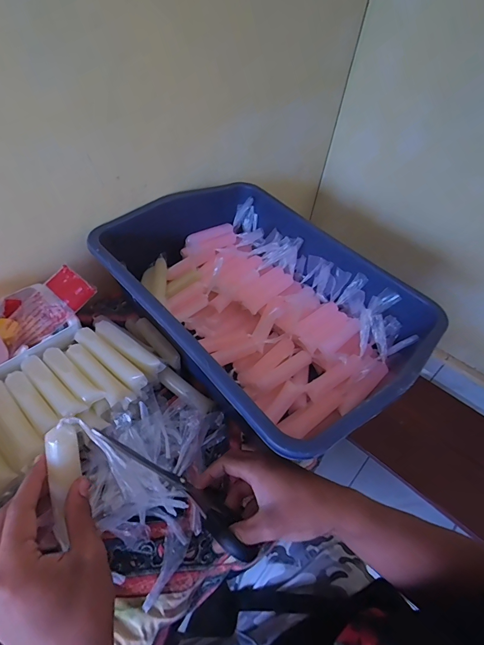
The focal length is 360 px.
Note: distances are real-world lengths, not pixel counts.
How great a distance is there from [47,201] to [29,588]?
1.504 ft

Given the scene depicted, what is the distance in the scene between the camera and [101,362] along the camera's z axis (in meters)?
0.486

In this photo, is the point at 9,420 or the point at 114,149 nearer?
the point at 9,420

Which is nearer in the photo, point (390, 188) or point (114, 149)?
point (114, 149)

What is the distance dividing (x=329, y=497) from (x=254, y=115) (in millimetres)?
1024

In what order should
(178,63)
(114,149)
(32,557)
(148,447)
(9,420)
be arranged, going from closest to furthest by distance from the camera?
(32,557)
(9,420)
(148,447)
(114,149)
(178,63)

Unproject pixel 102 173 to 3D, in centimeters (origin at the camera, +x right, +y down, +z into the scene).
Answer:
(-21.2, -22.7, 54.5)

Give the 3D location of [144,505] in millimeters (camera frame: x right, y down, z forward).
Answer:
(-118, 221, 432)

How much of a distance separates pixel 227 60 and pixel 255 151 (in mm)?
242

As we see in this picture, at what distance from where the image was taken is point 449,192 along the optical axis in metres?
0.838

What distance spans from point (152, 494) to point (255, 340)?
26.8 cm

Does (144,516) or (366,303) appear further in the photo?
(366,303)

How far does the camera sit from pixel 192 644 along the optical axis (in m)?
0.487

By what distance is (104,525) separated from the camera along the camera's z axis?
1.360ft

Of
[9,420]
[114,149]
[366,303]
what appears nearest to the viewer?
[9,420]

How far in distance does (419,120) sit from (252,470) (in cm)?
82.2

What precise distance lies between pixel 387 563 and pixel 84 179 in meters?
0.617

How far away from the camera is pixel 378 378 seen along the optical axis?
1.792 feet

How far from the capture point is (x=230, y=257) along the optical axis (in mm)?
681

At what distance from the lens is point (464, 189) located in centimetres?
79.1

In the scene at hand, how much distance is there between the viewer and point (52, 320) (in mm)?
512

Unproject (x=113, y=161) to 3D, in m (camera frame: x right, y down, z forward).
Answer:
(-0.196, -0.246, 0.546)

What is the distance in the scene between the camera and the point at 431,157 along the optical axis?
0.819m
